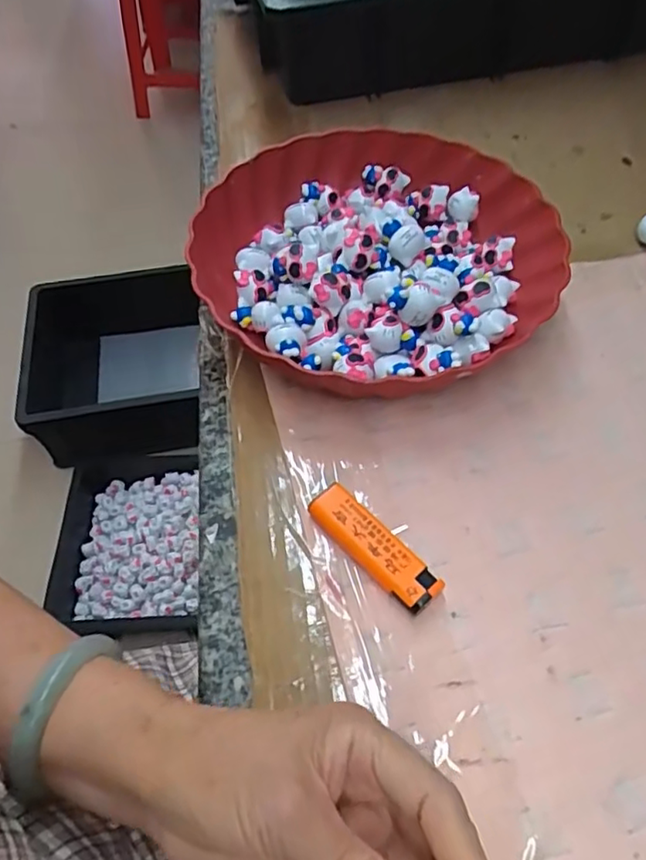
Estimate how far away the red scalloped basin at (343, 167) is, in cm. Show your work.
Edges: (185, 258), (569, 258)
Physical size ~ 26.8 cm
Size in pixels = 569 - 185 = 384 px
Focal length ~ 600 px
Depth = focal length * physical size / size in pixels = 600 * 26.8 / 384 = 41.9 cm
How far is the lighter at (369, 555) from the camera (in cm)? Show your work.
Edges: (318, 494), (430, 601)
Physical size ~ 8.2 cm
Size in pixels = sqrt((430 - 318)**2 + (601 - 494)**2) = 155 px
Depth = focal length * physical size / size in pixels = 600 * 8.2 / 155 = 31.7 cm
